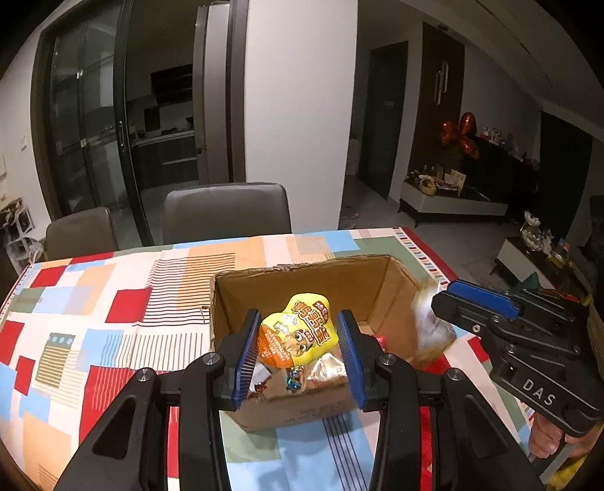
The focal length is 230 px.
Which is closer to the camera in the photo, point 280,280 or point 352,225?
point 280,280

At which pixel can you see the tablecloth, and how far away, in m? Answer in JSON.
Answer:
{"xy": [113, 302], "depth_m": 0.376}

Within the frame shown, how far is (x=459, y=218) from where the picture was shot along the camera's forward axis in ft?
8.098

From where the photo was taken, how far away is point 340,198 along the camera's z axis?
4.740ft

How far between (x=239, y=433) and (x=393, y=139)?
2961 millimetres

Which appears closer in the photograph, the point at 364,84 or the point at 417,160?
the point at 417,160

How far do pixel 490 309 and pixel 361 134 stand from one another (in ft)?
11.928

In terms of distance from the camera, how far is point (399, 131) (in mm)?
2226

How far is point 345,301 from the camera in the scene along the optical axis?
1.073 feet

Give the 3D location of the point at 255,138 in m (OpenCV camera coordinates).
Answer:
(-0.231, -0.629, 1.112)

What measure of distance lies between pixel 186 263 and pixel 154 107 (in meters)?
3.539

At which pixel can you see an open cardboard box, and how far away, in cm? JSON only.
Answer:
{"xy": [392, 287], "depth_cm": 30.0}

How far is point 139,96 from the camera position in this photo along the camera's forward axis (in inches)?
83.00

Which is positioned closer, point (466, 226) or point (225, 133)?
point (225, 133)

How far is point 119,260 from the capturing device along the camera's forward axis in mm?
487

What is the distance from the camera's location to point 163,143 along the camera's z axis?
2.497 meters

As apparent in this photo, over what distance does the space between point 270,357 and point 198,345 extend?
0.288 meters

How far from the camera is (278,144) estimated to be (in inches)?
45.47

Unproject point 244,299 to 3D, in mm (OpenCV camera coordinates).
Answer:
(-67, 52, 274)

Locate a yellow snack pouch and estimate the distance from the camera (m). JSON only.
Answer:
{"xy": [298, 332], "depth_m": 0.108}
